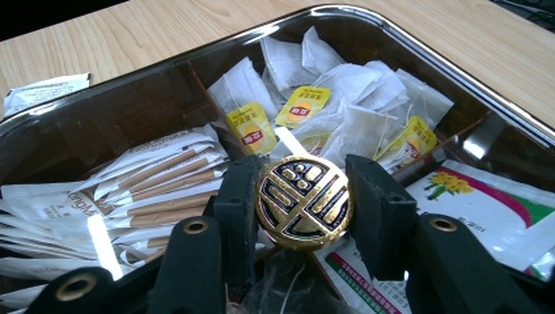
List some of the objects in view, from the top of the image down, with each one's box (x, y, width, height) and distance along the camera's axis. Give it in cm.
1. white tea bag: [301, 26, 45, 50]; 19.6 cm
2. white tea bag: [260, 37, 58, 61]; 18.8 cm
3. white paper packet: [208, 58, 70, 62]; 18.0 cm
4. white tea bag: [357, 60, 51, 53]; 16.5 cm
5. white tea bag: [313, 63, 69, 53]; 17.0 cm
6. white tea bag: [397, 69, 57, 61]; 17.0 cm
7. white paper packet: [4, 73, 86, 43]; 23.0 cm
8. white tea bag: [321, 105, 74, 64]; 15.5 cm
9. white paper packet: [406, 160, 149, 112]; 12.6 cm
10. white paper stick packet: [0, 258, 132, 23]; 11.5 cm

